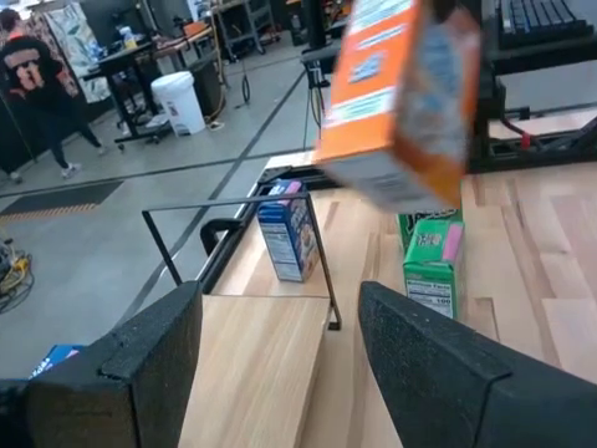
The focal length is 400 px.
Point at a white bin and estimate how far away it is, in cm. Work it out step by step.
Location: (173, 86)
Opposite edges: (170, 75), (185, 134)
Span in the image = √((185 − 170)² + (134 − 75)²) = 61 px
Actual span ≈ 62.4 cm
Depth = focal length × actual span ÷ span in the image = 400 × 62.4 ÷ 61 = 409.2 cm
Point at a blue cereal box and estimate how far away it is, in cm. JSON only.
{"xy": [284, 217], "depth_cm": 49.6}
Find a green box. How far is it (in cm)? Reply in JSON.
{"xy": [433, 259], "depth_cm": 33.7}
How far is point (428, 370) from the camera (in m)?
0.073
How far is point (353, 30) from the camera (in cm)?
22.0
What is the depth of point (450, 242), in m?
0.348
